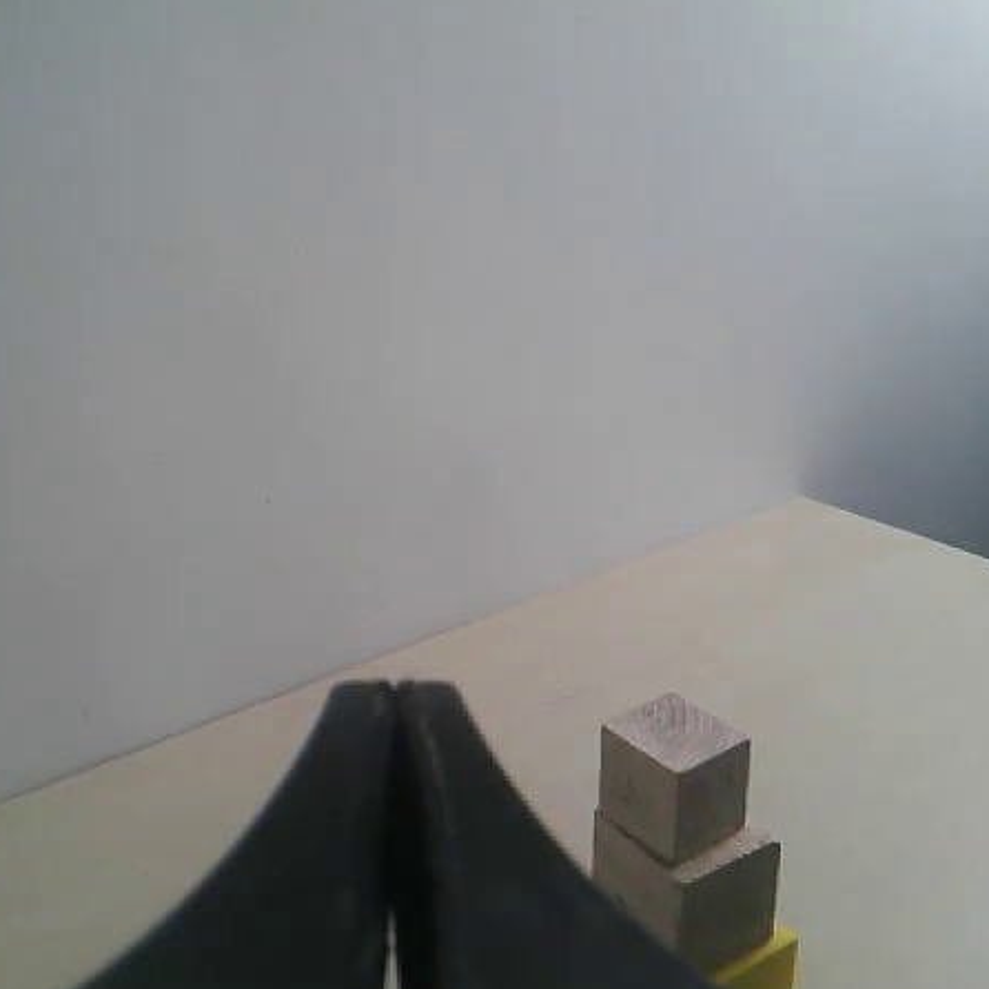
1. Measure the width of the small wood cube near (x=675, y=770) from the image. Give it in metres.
About 0.053m, judging by the image.
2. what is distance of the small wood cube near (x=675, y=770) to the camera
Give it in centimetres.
Around 38.6cm.
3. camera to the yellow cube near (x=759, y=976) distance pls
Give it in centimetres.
The camera is 42.4cm from the yellow cube near (x=759, y=976).
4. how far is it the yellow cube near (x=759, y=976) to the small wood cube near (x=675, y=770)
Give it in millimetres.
It comes to 105mm.
